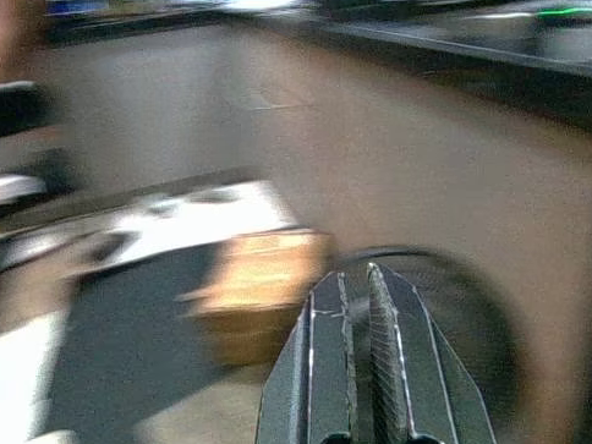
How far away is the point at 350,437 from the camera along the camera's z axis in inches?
2.69

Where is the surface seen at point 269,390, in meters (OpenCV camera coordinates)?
(-0.004, 0.027, 0.080)

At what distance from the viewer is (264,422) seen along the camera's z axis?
7.3 cm

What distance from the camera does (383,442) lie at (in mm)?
73

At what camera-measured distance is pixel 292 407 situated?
7.3 centimetres

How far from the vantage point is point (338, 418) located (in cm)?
7.0

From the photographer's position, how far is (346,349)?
83mm

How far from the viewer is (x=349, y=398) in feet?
0.242

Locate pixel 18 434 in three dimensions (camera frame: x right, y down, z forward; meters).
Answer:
(-0.687, 0.528, 1.236)

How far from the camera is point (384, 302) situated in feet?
0.296

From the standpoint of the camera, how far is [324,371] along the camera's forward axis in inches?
3.08

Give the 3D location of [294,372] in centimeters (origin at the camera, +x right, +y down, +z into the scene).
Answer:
(0.0, 2.4, 8.0)
